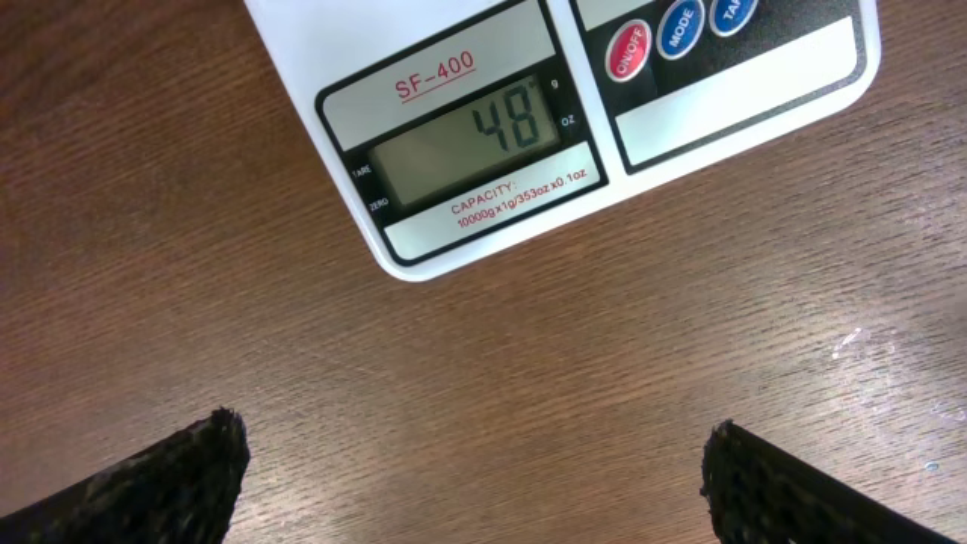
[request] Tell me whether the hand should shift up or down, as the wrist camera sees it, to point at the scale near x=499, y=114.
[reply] up
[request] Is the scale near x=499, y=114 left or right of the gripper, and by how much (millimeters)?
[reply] 5 right
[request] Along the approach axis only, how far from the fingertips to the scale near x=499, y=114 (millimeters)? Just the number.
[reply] 72
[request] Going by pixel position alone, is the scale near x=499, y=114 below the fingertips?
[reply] no
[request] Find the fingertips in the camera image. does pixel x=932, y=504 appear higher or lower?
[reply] lower
